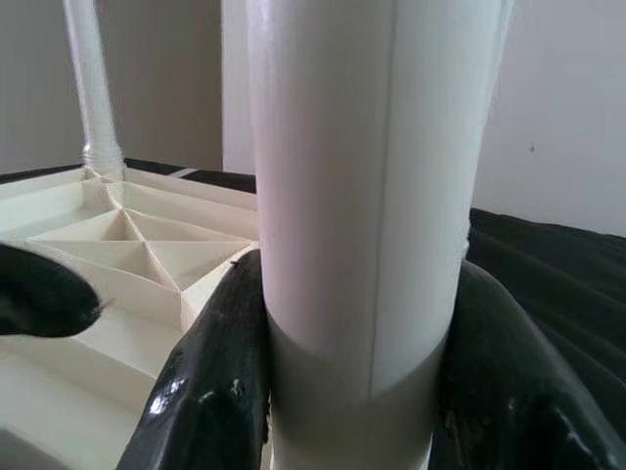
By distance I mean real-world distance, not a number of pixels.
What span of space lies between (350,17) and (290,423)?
0.225ft

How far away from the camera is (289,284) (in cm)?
6.2

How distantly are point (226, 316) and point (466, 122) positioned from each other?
0.047 meters

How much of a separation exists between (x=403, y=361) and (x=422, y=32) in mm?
48

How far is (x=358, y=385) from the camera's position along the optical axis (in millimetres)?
64

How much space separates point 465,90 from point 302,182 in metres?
0.026

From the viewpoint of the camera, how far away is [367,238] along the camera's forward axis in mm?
56

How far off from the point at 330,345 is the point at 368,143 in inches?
1.22

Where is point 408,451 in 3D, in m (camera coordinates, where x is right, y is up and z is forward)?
(0.018, -0.041, 0.073)

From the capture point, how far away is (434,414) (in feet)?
0.242

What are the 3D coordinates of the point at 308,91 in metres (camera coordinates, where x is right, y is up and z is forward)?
(-0.001, 0.019, 0.054)

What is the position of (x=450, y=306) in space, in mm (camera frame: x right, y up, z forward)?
(23, -13, 66)

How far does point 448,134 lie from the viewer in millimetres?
56

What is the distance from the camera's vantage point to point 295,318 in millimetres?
62

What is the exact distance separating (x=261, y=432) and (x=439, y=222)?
0.043 metres

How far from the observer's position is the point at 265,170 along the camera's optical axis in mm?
62

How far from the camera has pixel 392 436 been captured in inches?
2.74

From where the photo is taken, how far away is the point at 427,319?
62 mm
